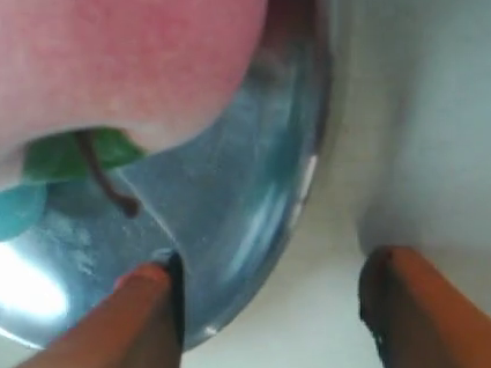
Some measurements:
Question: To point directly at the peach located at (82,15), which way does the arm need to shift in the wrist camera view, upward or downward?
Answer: up

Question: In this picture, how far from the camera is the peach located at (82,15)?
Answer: 7.7 centimetres

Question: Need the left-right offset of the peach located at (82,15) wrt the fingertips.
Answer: left: 2.7 centimetres

